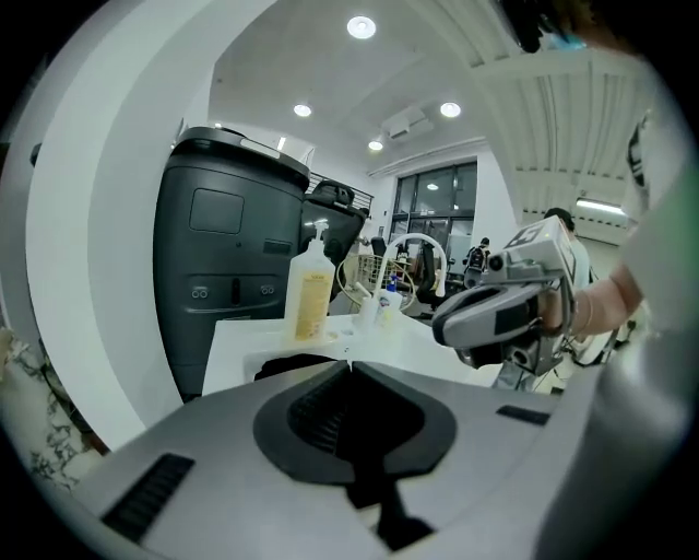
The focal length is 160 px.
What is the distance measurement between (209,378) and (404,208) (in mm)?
7174

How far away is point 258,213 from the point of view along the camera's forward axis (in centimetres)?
49.1

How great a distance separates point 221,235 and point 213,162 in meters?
0.228

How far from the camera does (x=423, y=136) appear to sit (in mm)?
3899

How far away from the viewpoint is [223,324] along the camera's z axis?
0.360 m

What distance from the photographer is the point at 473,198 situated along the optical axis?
363.7 cm

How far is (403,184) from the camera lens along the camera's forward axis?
20.694 feet

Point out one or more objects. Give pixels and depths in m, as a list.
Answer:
- large dark grey bin (224,273): 0.449 m

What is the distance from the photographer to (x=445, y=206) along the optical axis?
458.7 centimetres

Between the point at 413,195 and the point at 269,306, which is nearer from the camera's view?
the point at 269,306

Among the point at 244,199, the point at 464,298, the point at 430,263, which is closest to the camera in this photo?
the point at 464,298

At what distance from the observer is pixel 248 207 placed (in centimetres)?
46.0

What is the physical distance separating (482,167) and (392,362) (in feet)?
15.511

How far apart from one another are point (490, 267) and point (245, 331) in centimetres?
50.4

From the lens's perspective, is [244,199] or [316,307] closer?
[316,307]

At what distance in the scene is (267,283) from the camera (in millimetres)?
568

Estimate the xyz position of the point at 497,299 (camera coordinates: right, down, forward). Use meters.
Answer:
(0.119, 0.016, 0.107)

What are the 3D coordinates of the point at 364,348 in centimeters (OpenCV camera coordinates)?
(4.6, 22.7, 51.7)
